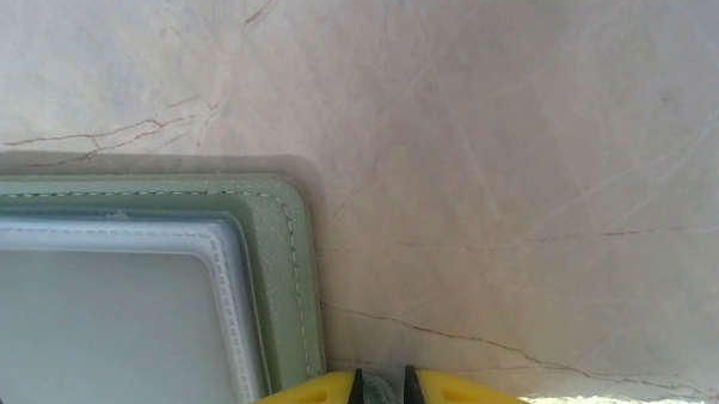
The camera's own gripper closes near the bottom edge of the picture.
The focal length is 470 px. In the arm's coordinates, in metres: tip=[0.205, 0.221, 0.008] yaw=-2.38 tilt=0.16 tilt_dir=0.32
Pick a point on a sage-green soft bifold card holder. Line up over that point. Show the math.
Sage-green soft bifold card holder: at (160, 299)
Going straight down, the gripper lands at: (384, 394)
Gap right in the picture ~ -0.037 m
Gap up in the picture ~ 0.025 m
Picture right, in the arm's axes = (cos(yaw), sin(yaw)) = (cos(-2.38), sin(-2.38)) = (-0.724, -0.690)
Picture up, in the arm's axes = (-sin(yaw), cos(yaw)) = (0.690, -0.724)
Move = gap right * picture right + gap up * picture up = -0.037 * (-0.724, -0.690) + 0.025 * (0.690, -0.724) = (0.044, 0.007) m
Target = tip + move = (0.205, 0.221) + (0.044, 0.007) = (0.249, 0.228) m
Length of the move = sqrt(0.044**2 + 0.007**2) = 0.045 m
Already lined up (within 0.02 m)? 0.045 >= 0.02, so no
